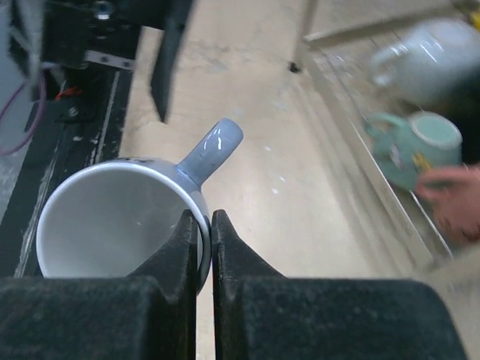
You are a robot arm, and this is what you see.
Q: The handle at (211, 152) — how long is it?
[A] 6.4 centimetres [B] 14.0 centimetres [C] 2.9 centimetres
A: [C]
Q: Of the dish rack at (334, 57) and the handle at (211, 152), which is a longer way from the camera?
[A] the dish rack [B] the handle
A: [A]
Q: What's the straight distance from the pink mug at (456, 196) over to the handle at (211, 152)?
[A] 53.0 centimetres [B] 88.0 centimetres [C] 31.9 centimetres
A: [C]
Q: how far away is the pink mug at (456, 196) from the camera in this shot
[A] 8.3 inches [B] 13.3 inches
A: [B]
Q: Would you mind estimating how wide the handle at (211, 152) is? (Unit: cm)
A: 1.3 centimetres
